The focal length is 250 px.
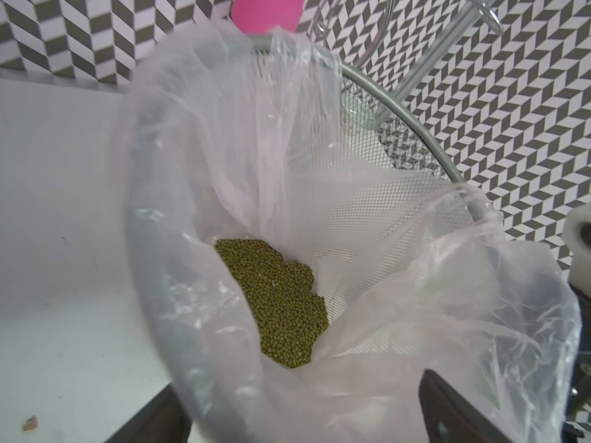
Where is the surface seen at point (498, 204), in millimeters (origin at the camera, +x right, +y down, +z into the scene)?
(494, -38, 605)

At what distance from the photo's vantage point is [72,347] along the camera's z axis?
0.792 ft

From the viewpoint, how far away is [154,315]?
0.074 metres

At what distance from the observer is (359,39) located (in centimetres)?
52.0

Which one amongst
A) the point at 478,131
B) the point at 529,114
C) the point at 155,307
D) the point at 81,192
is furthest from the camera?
the point at 478,131

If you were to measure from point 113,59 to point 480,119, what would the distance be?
74.7 centimetres

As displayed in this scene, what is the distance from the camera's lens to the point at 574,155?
50.0cm

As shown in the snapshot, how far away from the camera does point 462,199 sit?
20.2 centimetres

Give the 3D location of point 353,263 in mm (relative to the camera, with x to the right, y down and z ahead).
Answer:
(68, 47, 286)

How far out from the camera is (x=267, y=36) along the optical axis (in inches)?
5.95

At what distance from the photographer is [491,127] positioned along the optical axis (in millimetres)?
596

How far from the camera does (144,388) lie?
252 millimetres

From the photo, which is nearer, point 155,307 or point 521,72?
point 155,307

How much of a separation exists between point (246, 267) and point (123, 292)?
0.474ft

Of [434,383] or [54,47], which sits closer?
[434,383]

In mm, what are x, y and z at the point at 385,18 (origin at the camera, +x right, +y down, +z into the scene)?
(173, -363, 496)

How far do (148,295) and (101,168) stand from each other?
1.151 feet

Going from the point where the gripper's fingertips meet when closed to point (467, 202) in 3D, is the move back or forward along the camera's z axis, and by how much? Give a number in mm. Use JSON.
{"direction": "forward", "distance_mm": 107}

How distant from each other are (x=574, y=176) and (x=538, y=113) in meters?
0.141

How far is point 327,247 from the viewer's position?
0.980 feet

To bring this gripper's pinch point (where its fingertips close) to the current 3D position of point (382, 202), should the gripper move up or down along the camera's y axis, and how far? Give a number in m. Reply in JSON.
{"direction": "up", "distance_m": 0.072}

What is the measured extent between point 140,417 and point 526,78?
0.787 meters

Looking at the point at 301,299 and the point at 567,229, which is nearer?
the point at 567,229

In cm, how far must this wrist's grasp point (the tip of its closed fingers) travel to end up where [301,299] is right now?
22.2

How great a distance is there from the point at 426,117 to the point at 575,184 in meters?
0.345

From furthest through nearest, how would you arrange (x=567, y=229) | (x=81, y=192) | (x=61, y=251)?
1. (x=81, y=192)
2. (x=61, y=251)
3. (x=567, y=229)

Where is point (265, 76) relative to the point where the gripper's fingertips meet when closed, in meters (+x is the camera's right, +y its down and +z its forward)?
(-0.019, -0.142, 0.072)
